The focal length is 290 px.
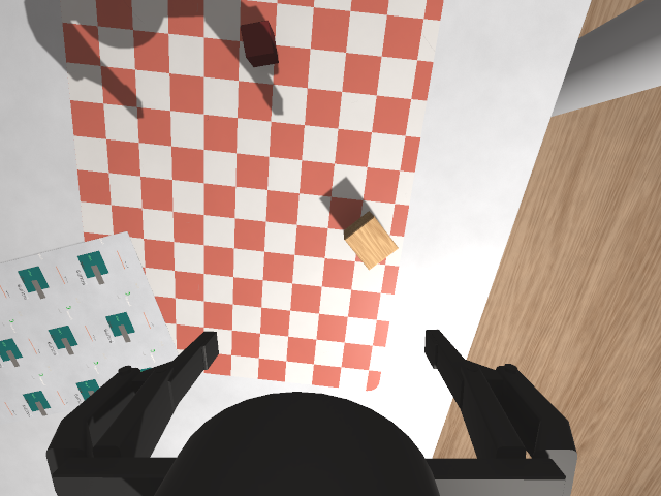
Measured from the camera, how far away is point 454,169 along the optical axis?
30.5 centimetres

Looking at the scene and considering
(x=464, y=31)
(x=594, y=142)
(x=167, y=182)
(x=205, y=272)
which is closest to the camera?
(x=464, y=31)

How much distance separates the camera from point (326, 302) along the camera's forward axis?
34.4cm

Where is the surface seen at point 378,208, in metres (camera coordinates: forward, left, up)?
(0.316, -0.052, 0.043)

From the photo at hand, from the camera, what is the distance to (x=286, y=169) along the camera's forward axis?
0.309 m

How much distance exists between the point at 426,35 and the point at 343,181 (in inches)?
6.13

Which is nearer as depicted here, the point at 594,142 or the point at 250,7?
the point at 250,7

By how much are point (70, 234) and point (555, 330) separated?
54.78 inches

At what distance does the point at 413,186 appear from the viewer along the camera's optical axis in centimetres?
31.0

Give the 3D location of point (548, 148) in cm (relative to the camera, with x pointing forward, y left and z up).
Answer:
(92.8, -69.9, 31.9)

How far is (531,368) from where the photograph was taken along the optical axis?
3.662ft

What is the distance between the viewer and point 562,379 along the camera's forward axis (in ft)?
3.688

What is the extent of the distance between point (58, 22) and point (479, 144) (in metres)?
0.434

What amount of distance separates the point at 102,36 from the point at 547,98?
442 mm

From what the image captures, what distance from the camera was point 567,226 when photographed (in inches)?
38.78

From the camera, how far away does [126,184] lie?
31.8cm

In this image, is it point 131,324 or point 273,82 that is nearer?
point 273,82
